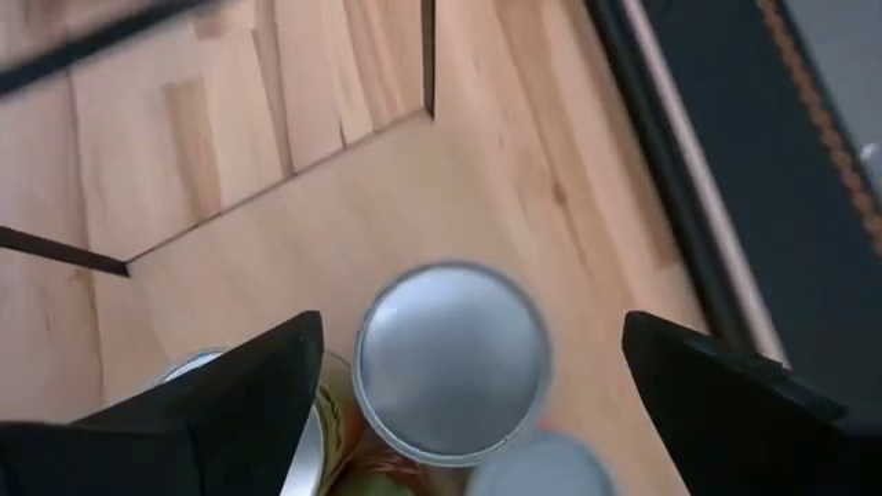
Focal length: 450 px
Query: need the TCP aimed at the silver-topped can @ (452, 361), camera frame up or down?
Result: down
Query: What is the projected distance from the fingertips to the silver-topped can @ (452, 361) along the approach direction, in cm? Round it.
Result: 4 cm
